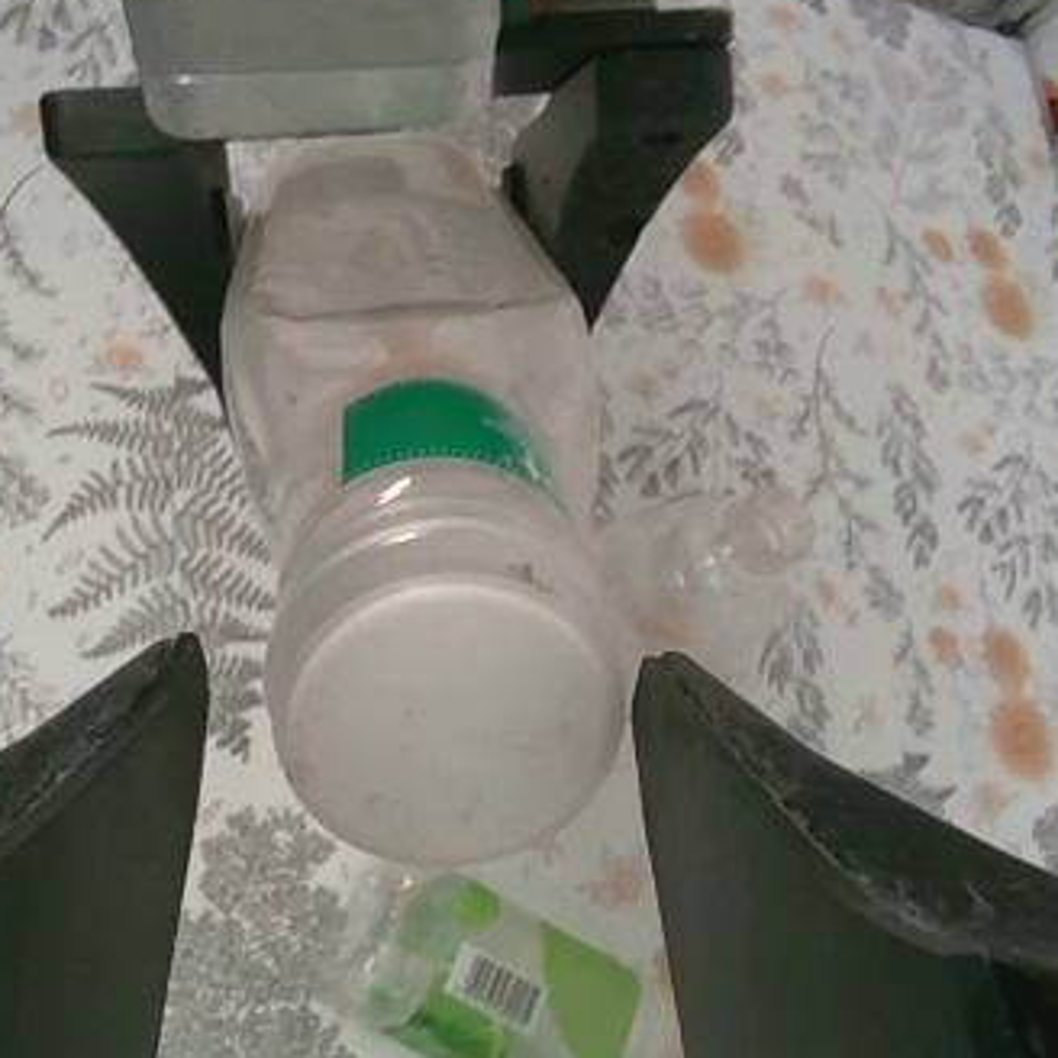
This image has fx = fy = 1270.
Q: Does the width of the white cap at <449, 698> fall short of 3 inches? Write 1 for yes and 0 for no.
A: 1
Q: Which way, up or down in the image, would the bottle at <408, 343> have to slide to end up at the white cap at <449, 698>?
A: down
